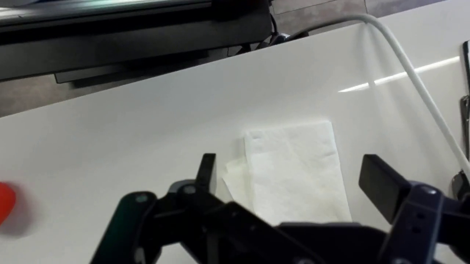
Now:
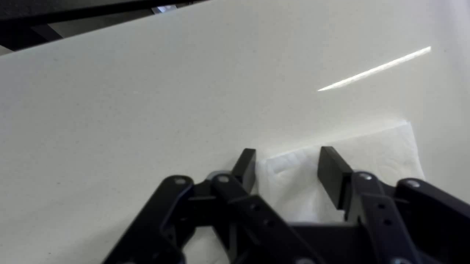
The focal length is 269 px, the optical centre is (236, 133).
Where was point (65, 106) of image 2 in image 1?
[168, 100]
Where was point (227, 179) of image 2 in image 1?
on the gripper
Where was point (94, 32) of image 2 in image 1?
[182, 69]
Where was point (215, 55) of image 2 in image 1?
[233, 80]
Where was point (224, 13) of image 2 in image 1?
[238, 61]
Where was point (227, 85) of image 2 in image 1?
[237, 94]
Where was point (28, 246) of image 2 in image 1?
[150, 155]
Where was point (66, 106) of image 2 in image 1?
[168, 99]
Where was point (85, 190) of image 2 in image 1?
[173, 135]
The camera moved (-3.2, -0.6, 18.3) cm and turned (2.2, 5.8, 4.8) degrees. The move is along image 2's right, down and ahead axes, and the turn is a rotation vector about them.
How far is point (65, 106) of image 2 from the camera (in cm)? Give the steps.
In image 1: (168, 100)
Lens distortion: small
Corrected for the turn = (168, 100) rotated by (-2.2, -5.8, -4.8) degrees = (136, 117)
Parallax in x = 136 - 65 = 71 px
Pixels from centre = 136 - 236 = -100 px
Depth = (focal length × move right - pixels from centre × move ahead) / parallax = (269 × (-3.2) - (-100) × 18.3) / 71 = (-860.8 - (-1830)) / 71 = 969.2 / 71 = 13.7 cm
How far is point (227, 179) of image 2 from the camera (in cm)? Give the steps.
In image 1: it moves with the camera, so can't triangulate
Depth by eye ≈ 12.1 cm
